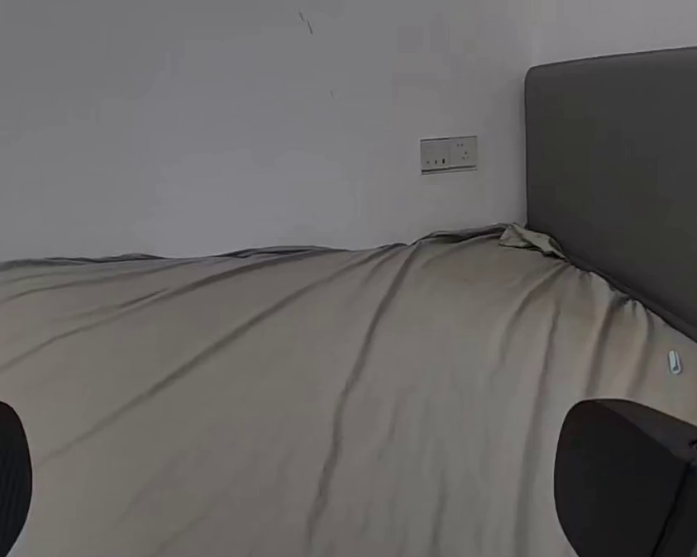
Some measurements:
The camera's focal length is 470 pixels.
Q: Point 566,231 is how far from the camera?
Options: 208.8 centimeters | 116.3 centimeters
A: 116.3 centimeters
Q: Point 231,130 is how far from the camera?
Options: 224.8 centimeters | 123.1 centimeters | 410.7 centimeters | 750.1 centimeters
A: 123.1 centimeters
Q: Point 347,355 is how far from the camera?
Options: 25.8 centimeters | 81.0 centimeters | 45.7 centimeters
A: 81.0 centimeters
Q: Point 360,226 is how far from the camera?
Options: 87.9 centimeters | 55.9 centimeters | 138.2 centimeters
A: 138.2 centimeters
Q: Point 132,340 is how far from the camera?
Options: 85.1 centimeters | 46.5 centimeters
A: 85.1 centimeters
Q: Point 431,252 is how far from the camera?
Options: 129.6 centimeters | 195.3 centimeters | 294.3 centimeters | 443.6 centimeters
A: 129.6 centimeters
